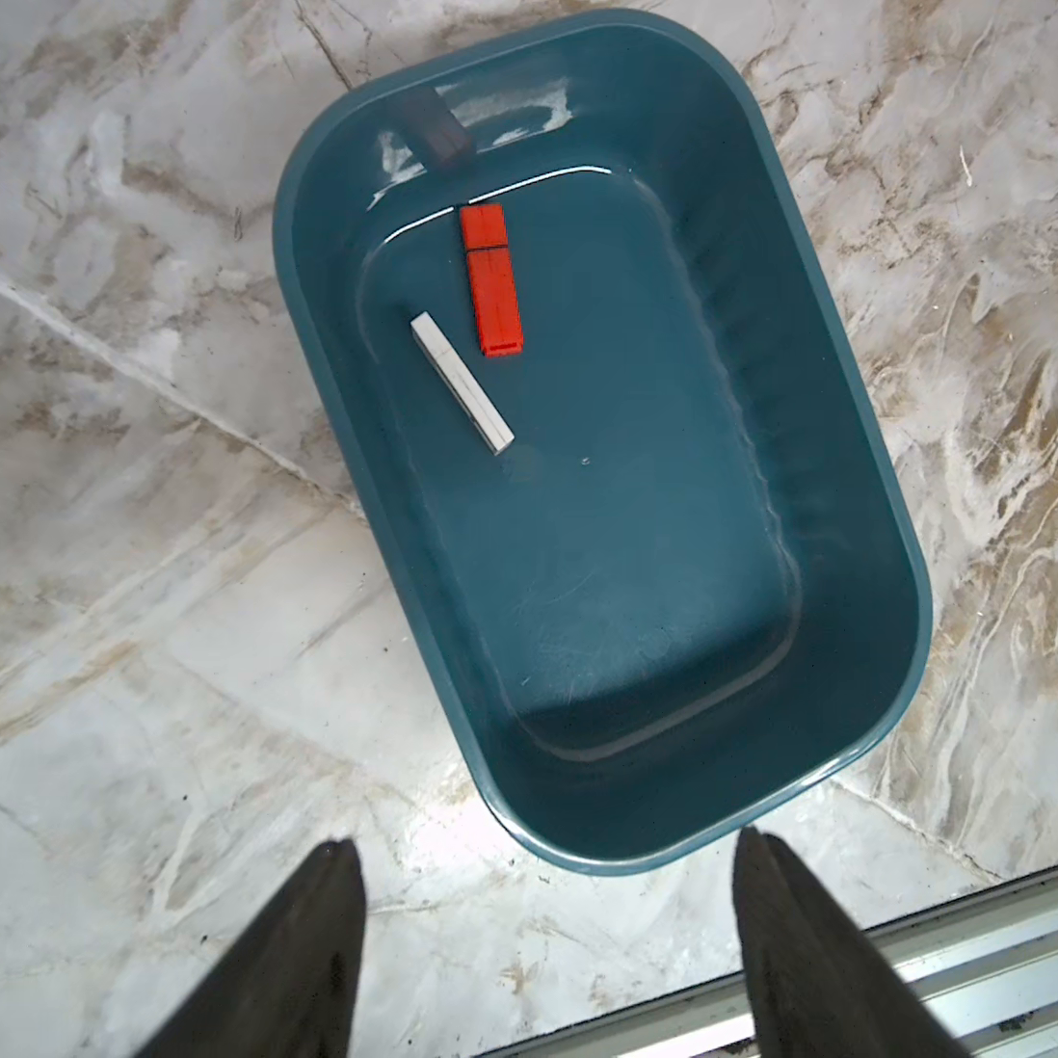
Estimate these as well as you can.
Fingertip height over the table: 166 mm
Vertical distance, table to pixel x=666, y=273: 0 mm
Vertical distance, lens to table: 262 mm
